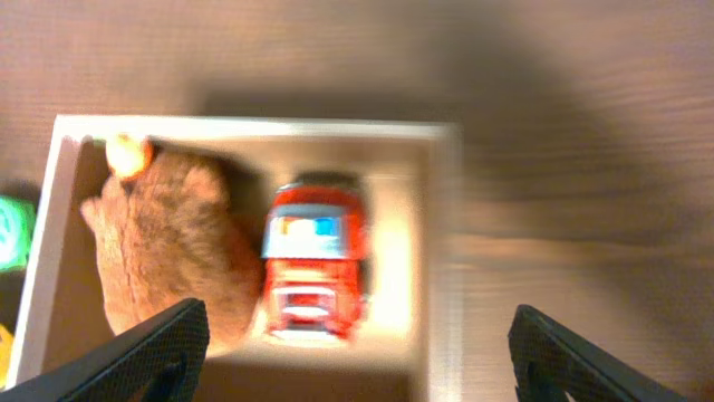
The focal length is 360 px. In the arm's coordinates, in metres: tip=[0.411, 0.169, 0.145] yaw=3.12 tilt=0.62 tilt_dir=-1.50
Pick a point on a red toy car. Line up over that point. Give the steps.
Red toy car: pixel (316, 230)
Going straight down, the gripper lands at: (370, 293)
Error right in the image: about -0.025 m
Error up in the image: about 0.034 m
Image right, in the arm's axes = (cos(yaw), sin(yaw)) = (cos(3.12), sin(3.12)) = (-1.000, 0.022)
Image up, in the arm's axes = (-sin(yaw), cos(yaw)) = (-0.022, -1.000)
Move = error right * image right + error up * image up = -0.025 * (-1.000, 0.022) + 0.034 * (-0.022, -1.000) = (0.024, -0.035) m
Goal = tip + move = (0.411, 0.169) + (0.024, -0.035) = (0.435, 0.134) m
Distance to move = sqrt(0.024^2 + (-0.035)^2) = 0.042 m
Lined up already (within 0.02 m)? 0.042 >= 0.02, so no
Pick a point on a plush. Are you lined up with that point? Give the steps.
Plush: pixel (176, 255)
Going straight down, the gripper lands at: (370, 293)
Error right in the image: about -0.086 m
Error up in the image: about 0.022 m
Image right, in the arm's axes = (cos(yaw), sin(yaw)) = (cos(3.12), sin(3.12)) = (-1.000, 0.022)
Image up, in the arm's axes = (-sin(yaw), cos(yaw)) = (-0.022, -1.000)
Move = error right * image right + error up * image up = -0.086 * (-1.000, 0.022) + 0.022 * (-0.022, -1.000) = (0.086, -0.024) m
Goal = tip + move = (0.411, 0.169) + (0.086, -0.024) = (0.497, 0.145) m
Distance to move = sqrt(0.086^2 + (-0.024)^2) = 0.089 m
Lined up (within 0.02 m)? 0.089 >= 0.02, so no
